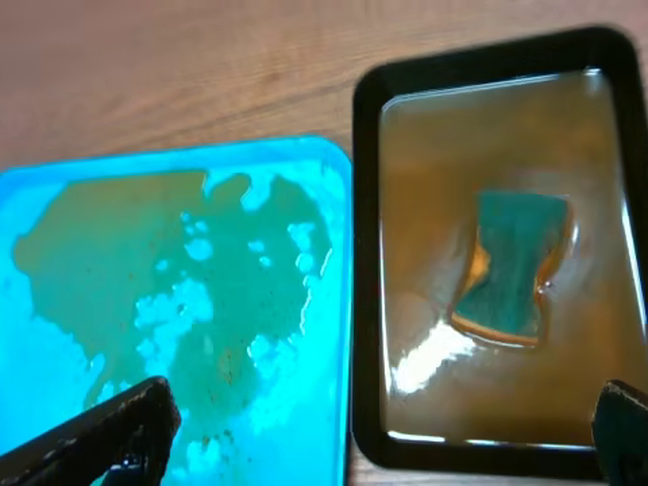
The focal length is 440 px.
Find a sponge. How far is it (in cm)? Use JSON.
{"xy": [523, 230], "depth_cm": 27.1}
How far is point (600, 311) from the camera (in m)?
0.28
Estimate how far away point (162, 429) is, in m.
0.09
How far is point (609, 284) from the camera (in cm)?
27.7
